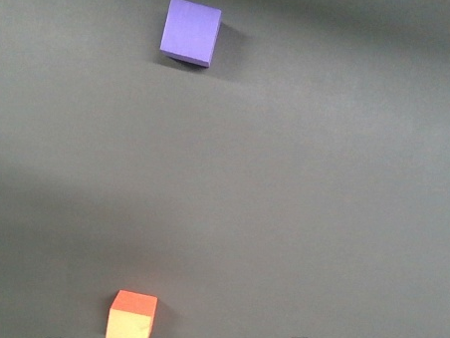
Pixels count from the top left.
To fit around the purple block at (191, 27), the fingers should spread 62 millimetres.
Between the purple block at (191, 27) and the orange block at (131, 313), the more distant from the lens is the orange block.
